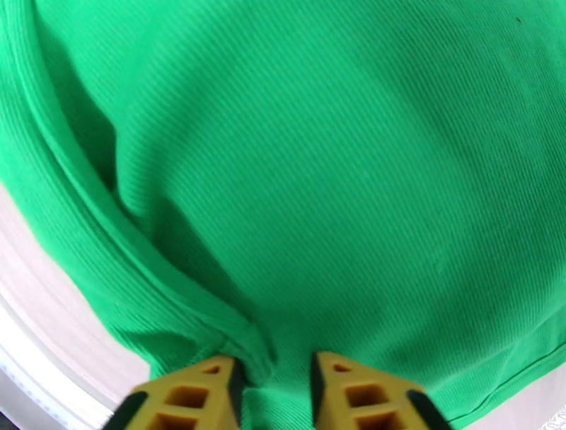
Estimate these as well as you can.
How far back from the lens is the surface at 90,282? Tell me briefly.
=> It's about 0.073 metres away.
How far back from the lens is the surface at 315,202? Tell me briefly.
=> About 0.073 metres.
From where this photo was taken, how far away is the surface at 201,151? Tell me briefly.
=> 0.069 metres from the camera.
